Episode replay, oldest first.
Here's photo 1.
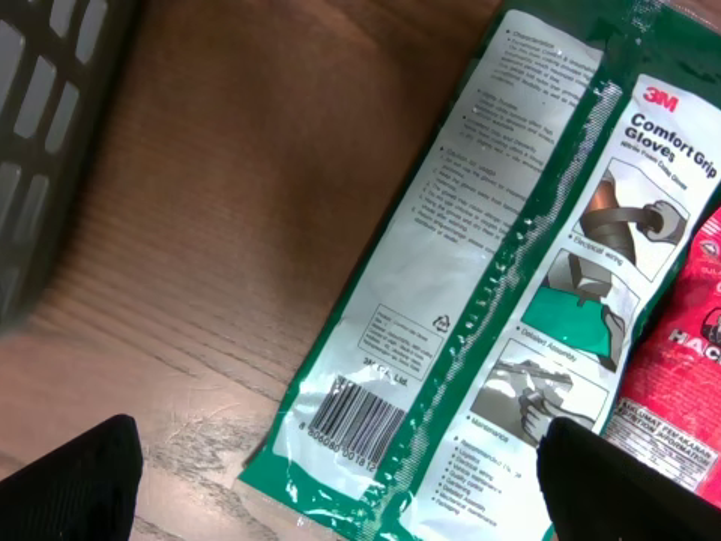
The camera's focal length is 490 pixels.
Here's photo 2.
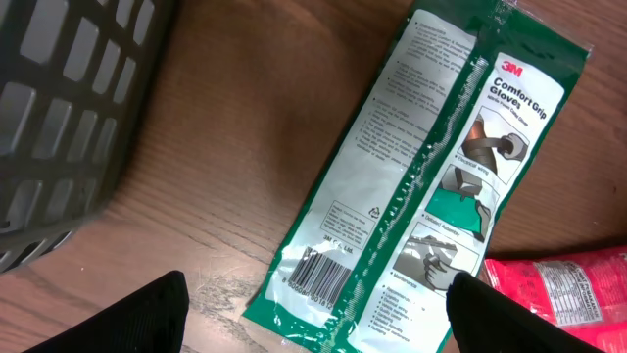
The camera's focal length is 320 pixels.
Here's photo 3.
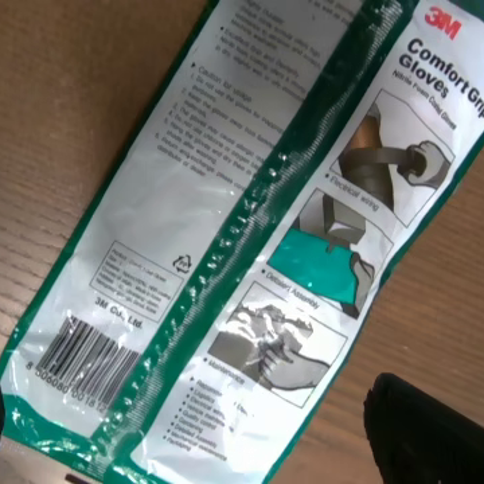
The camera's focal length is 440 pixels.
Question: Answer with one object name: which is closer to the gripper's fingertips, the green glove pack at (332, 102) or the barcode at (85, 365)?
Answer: The barcode.

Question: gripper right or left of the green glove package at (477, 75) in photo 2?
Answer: Left.

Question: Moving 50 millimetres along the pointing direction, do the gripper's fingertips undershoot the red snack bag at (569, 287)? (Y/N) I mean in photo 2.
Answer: Y.

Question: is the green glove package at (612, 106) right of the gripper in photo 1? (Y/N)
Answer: Y.

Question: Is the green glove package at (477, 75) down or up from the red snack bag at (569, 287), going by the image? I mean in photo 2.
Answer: Up.

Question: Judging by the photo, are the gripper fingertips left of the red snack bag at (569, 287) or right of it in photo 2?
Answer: Left.

